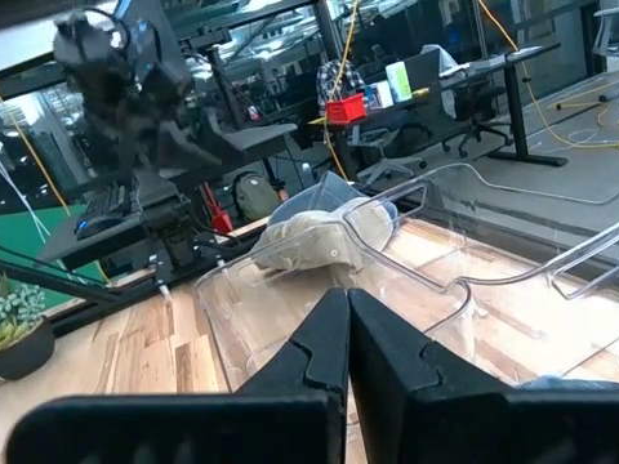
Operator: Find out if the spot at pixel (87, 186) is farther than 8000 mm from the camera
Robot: No
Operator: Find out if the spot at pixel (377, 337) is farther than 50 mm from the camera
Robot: Yes
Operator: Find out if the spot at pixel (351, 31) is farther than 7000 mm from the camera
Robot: No
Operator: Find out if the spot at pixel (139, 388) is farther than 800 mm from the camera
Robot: No
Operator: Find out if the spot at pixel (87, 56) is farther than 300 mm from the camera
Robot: Yes
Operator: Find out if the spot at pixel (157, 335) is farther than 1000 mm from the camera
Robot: No
